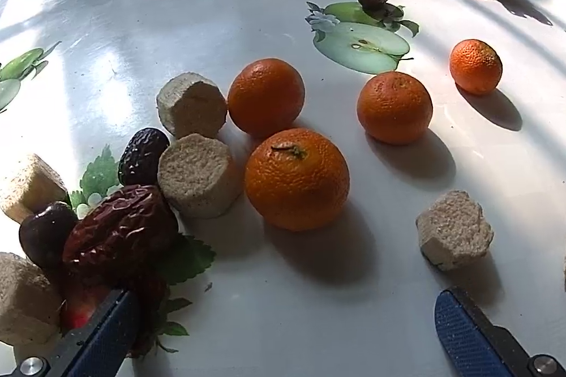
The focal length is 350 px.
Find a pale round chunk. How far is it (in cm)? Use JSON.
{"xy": [200, 178], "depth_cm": 11.7}
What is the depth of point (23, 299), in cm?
8.5
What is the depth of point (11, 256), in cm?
9.1
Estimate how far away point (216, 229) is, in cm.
12.8
